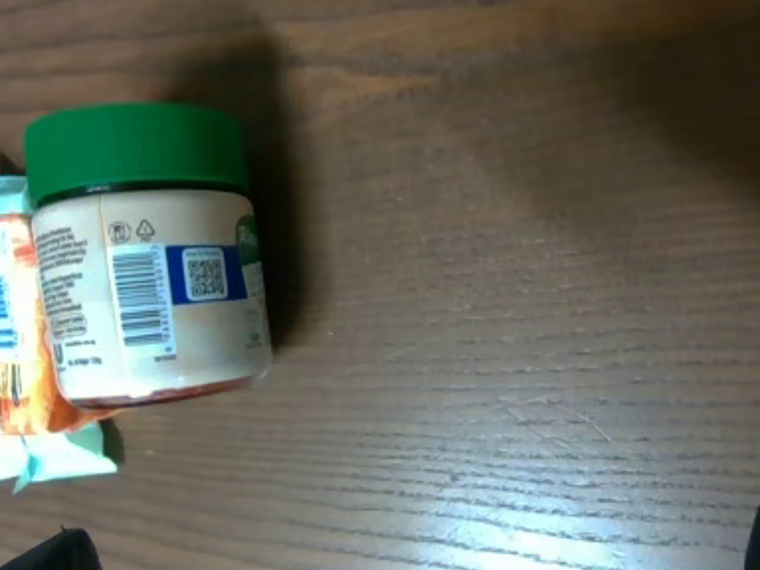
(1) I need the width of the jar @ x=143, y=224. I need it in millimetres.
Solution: Best guess: 63mm.
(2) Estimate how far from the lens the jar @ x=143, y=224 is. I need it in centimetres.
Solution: Depth: 18.0cm.
